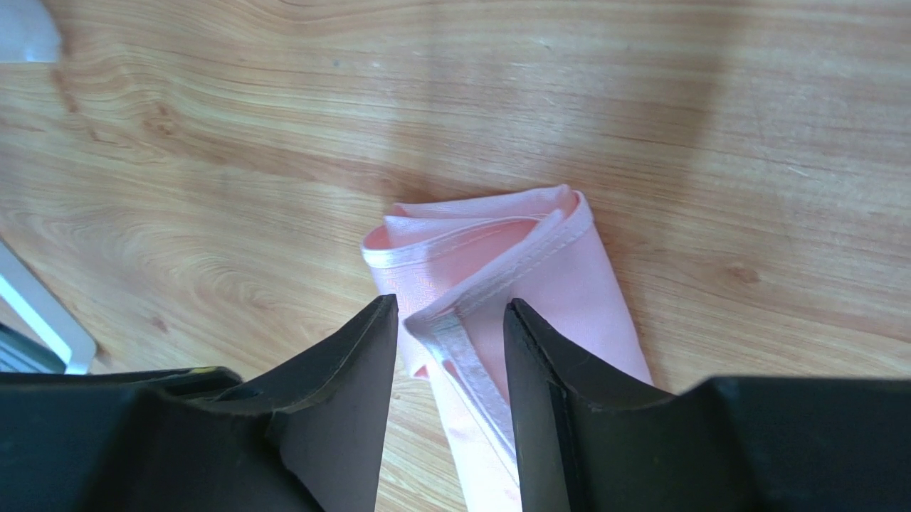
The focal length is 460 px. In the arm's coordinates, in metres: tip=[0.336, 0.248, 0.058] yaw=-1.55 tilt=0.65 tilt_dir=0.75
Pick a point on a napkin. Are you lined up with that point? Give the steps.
Napkin: pixel (534, 267)
Where the gripper would land if lowered straight down: (447, 307)
Error right in the image: about 0.023 m
Error up in the image: about 0.014 m
Image right, in the arm's axes = (cos(yaw), sin(yaw)) = (cos(-1.55), sin(-1.55)) = (0.021, -1.000)
Image up, in the arm's axes = (-sin(yaw), cos(yaw)) = (1.000, 0.021)
Move = error right * image right + error up * image up = 0.023 * (0.021, -1.000) + 0.014 * (1.000, 0.021) = (0.014, -0.023) m
Target = tip + move = (0.336, 0.248) + (0.014, -0.023) = (0.350, 0.225) m
Length of the move = sqrt(0.014^2 + (-0.023)^2) = 0.027 m
Lined up (within 0.02 m)? 0.027 >= 0.02, so no
